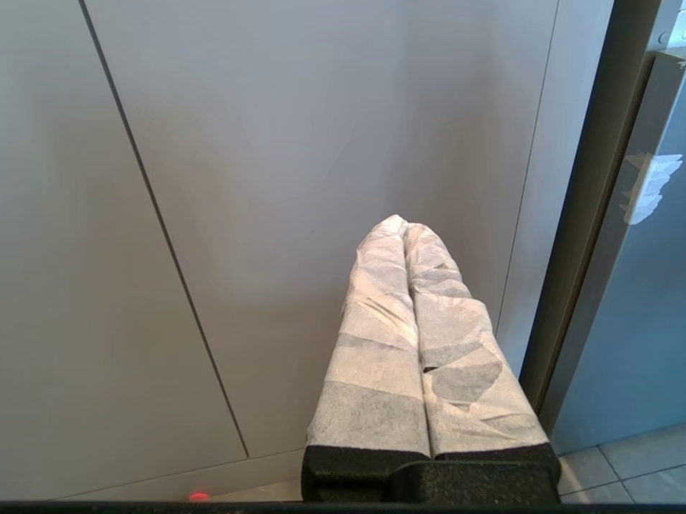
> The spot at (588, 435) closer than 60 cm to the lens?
nope
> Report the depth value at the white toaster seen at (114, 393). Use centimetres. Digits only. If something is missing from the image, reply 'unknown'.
unknown
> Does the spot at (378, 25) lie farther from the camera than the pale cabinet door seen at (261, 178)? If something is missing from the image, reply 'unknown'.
nope
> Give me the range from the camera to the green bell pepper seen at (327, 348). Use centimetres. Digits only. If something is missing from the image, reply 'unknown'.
unknown
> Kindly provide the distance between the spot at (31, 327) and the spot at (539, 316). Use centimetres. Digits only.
78.3
